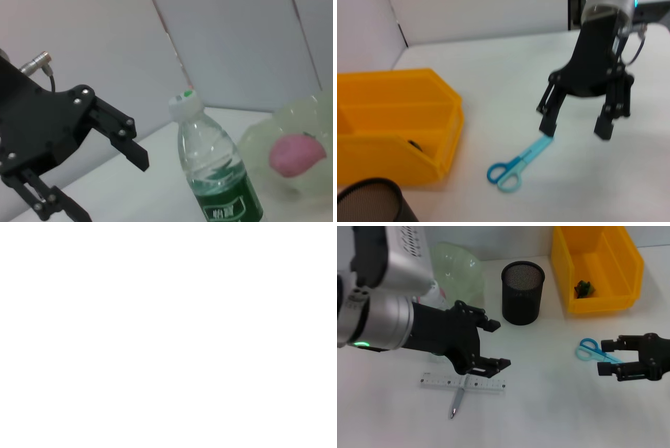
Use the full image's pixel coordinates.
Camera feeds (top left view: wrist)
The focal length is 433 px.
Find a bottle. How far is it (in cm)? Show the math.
Pixel: (222, 187)
Edge pixels: (189, 184), (242, 162)
Size in pixels = √((242 - 189)² + (184 - 162)²) = 57 px
Real size ≈ 5.8 cm
Distance from the camera = focal length · real size / size in pixels = 433 · 5.8 / 57 = 44.1 cm
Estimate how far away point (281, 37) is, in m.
0.660
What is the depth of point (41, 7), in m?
0.835
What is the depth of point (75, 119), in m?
0.358
